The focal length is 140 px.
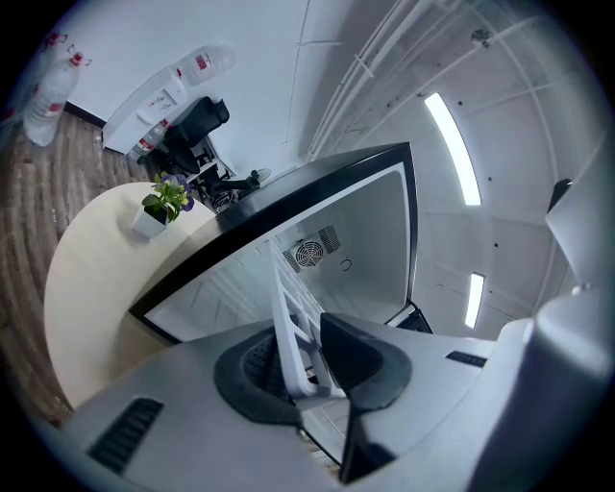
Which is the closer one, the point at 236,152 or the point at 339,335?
the point at 339,335

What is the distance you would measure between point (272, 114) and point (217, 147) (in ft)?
3.654

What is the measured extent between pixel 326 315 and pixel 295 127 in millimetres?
3541

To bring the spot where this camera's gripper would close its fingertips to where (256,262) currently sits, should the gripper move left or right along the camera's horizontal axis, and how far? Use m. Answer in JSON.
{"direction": "left", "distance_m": 0.138}

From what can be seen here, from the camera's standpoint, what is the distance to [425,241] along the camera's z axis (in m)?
2.783

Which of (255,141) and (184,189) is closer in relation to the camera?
(184,189)

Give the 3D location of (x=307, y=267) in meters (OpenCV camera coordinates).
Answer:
(-0.002, 0.066, 0.422)

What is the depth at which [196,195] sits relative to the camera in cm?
202.9

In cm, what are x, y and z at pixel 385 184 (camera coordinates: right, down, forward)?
(11.8, -9.3, 19.4)

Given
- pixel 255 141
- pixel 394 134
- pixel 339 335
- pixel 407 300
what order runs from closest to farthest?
pixel 339 335 < pixel 407 300 < pixel 394 134 < pixel 255 141

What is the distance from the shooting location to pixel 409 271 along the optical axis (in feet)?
0.867

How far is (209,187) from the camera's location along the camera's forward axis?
1.994 meters

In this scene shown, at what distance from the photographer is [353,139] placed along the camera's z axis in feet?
9.496

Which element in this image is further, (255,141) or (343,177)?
(255,141)

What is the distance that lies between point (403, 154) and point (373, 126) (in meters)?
3.329

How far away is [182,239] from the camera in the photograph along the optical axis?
377mm

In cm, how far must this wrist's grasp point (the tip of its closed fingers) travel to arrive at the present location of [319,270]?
33.8

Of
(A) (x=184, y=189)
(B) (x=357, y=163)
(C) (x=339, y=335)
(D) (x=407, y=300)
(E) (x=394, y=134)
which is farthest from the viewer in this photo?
(E) (x=394, y=134)

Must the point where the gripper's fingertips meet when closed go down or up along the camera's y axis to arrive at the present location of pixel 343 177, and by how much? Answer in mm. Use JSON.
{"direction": "up", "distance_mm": 124}

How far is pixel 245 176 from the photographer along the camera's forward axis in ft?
11.028

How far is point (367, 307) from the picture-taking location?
385 millimetres

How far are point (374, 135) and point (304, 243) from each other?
11.224ft

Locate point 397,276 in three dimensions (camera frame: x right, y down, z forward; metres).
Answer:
(0.205, 0.071, 0.298)

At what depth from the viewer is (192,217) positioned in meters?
0.471

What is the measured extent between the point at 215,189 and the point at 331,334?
263.6cm

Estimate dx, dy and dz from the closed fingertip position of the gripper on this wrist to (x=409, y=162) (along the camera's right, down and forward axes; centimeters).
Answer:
(12.9, -16.4, 4.5)

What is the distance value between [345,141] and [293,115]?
1502 millimetres
